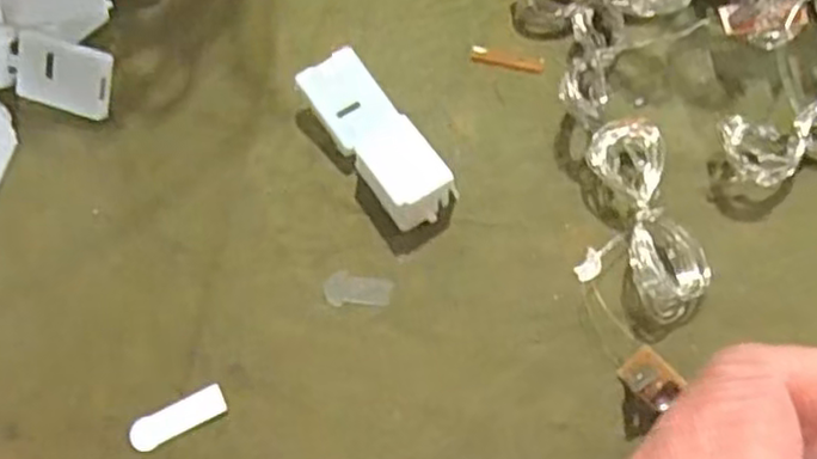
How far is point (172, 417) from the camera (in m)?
0.194
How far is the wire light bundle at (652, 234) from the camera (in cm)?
21.0
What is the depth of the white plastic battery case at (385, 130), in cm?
22.2
